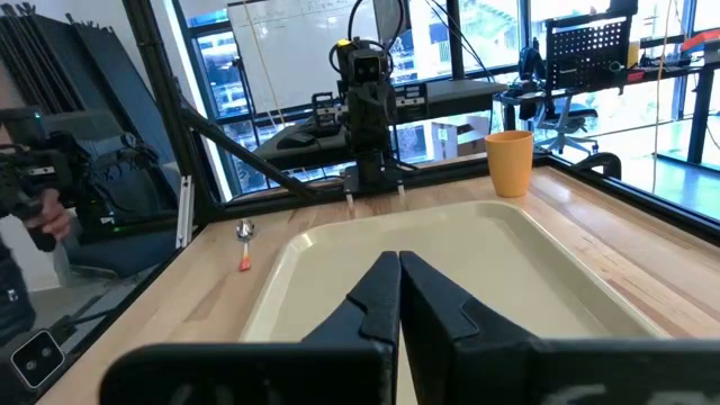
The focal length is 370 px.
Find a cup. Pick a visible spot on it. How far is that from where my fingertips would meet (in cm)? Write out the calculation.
Where the fingertips would meet: at (401, 266), depth ≈ 10.9 cm
Cup: at (509, 144), depth ≈ 62.2 cm
Forward = object depth - fingertip depth = 62.2 - 10.9 = 51.3 cm
Right of the fingertips ≈ 23.4 cm
Down from the fingertips ≈ -12.0 cm
Straight-line distance = sqrt(forward^2 + right^2 + down^2) = sqrt(51.3^2 + 23.4^2 + (-12.0)^2) = 57.6 cm
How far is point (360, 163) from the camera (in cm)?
75.9
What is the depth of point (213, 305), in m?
0.470
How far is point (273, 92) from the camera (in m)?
3.194
